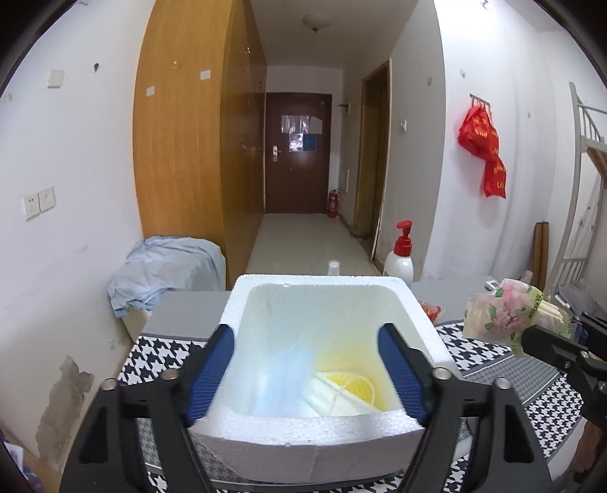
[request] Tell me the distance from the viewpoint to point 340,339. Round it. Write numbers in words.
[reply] twenty-seven centimetres
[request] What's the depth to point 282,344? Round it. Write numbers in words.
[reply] twenty-seven centimetres
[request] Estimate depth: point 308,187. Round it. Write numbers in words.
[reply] three hundred sixty-nine centimetres
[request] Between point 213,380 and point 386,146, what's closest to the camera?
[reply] point 213,380
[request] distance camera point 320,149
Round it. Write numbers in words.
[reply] three hundred forty-three centimetres
